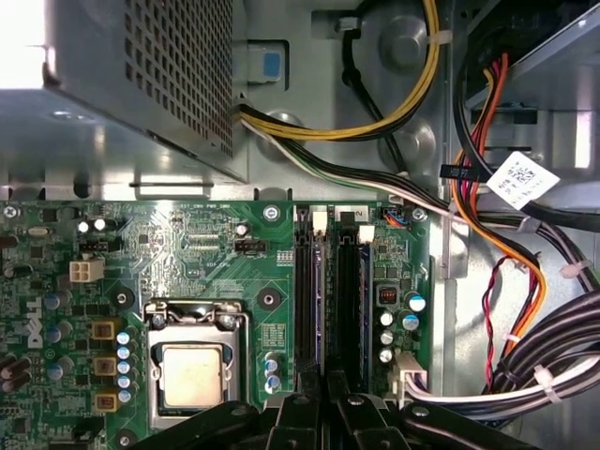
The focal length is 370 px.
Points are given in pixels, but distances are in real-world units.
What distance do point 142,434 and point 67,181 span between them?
0.436 ft

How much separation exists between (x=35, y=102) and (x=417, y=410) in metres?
0.107

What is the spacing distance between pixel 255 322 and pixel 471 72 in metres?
0.155

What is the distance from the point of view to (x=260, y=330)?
18.7 cm

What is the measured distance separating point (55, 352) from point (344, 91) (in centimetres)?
20.1

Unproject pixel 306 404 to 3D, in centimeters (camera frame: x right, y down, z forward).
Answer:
(0.2, 5.0, 10.5)

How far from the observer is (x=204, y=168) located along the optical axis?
126 millimetres

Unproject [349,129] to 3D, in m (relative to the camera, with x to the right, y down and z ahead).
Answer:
(0.022, -0.042, 0.158)

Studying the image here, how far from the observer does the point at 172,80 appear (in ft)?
0.277

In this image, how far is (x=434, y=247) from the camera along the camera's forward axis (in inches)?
7.65

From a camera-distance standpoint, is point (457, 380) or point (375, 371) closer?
point (375, 371)

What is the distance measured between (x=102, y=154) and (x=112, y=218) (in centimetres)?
10.3

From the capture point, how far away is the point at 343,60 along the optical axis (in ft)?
0.627

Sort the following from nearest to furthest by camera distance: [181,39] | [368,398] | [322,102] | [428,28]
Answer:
[181,39], [368,398], [428,28], [322,102]

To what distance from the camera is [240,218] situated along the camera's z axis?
18.6cm

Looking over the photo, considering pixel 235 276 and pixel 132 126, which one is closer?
pixel 132 126

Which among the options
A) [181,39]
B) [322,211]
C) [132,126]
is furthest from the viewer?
[322,211]

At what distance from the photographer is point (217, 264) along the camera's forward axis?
18.6 cm

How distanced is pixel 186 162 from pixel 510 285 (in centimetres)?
18.0

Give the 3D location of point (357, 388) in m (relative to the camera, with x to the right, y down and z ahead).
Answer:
(0.027, 0.074, 0.171)

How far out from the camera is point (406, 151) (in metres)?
0.192

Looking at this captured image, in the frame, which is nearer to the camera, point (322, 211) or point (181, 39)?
point (181, 39)

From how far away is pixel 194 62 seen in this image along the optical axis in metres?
0.102
